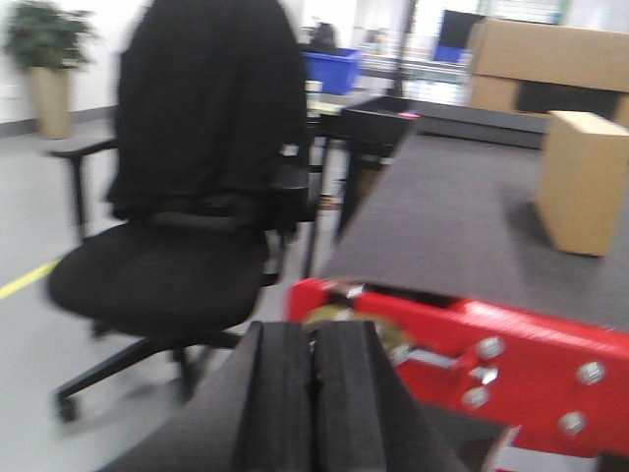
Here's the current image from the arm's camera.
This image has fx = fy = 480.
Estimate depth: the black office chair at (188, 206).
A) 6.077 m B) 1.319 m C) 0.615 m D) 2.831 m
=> B
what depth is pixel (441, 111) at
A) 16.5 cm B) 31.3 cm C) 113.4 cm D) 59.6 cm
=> C
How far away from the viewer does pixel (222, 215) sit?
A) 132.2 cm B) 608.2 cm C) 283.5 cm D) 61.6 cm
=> A
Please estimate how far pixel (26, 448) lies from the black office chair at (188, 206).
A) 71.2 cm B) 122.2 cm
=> A
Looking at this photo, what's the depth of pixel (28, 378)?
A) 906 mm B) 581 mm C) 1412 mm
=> C
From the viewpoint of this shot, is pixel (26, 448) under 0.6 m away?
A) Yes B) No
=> B
